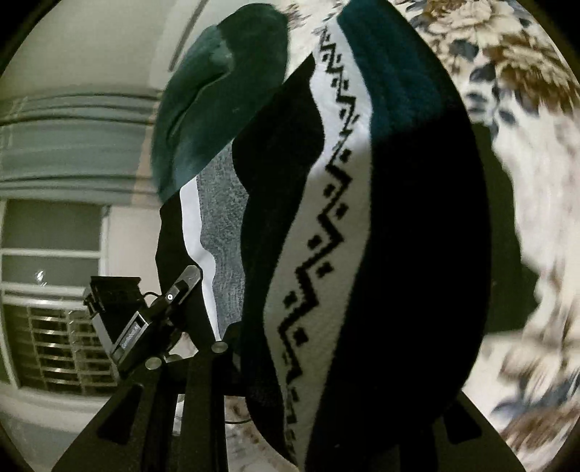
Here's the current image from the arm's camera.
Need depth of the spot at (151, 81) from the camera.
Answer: The distance from the camera to the spot at (151, 81) comes out to 94.6 cm.
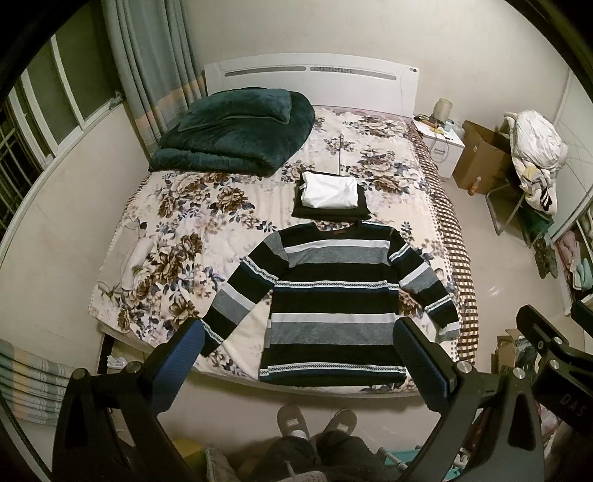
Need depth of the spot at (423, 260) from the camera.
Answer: The distance from the camera to the spot at (423, 260) comes out to 76.2 cm.
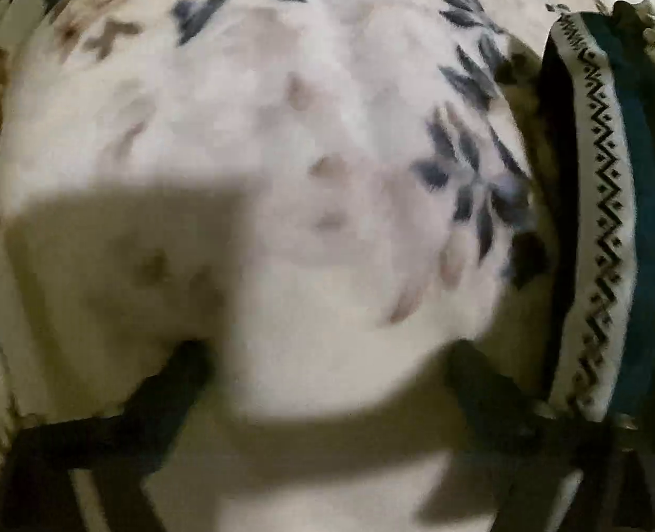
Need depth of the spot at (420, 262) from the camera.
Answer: The distance from the camera to the spot at (420, 262) comes out to 9.7 cm.
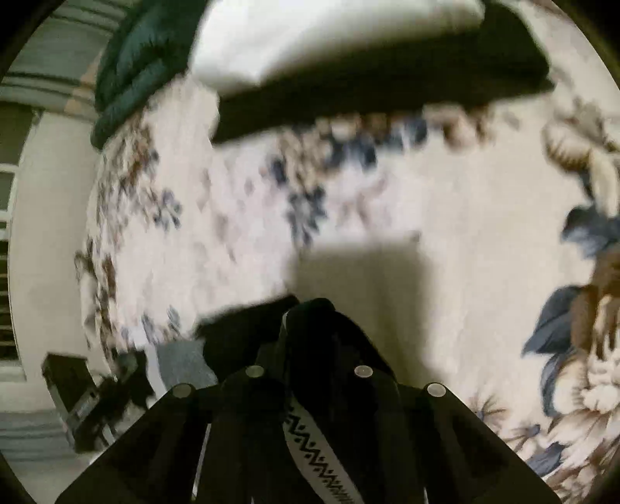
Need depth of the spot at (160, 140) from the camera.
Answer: The distance from the camera to the spot at (160, 140) comes out to 28.6 cm.
